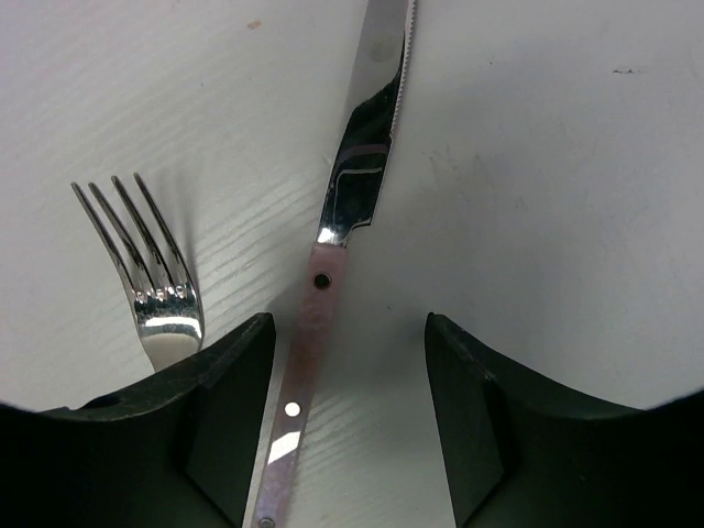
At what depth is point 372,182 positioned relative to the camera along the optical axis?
0.142 m

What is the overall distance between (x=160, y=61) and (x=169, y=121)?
1.9cm

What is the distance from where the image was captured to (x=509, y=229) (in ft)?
0.480

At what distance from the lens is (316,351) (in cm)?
15.1

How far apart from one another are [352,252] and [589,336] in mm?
88

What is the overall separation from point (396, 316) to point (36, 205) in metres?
0.129

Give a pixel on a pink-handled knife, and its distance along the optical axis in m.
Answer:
(331, 276), 0.147 m

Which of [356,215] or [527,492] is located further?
[356,215]

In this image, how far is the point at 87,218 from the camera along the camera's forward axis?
147mm

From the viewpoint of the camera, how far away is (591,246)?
147 mm

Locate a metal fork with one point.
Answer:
(160, 303)

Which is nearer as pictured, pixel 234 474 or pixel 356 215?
pixel 234 474

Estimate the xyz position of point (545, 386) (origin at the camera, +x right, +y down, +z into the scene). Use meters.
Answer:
(0.038, 0.024, 0.083)

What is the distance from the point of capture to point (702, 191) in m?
0.144

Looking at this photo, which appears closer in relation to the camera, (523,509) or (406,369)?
(523,509)

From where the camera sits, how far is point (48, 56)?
0.140 metres

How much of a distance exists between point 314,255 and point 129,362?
7.7 centimetres

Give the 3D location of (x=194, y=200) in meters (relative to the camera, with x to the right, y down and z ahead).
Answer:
(-0.052, -0.021, 0.146)

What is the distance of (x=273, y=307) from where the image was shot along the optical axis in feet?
0.494
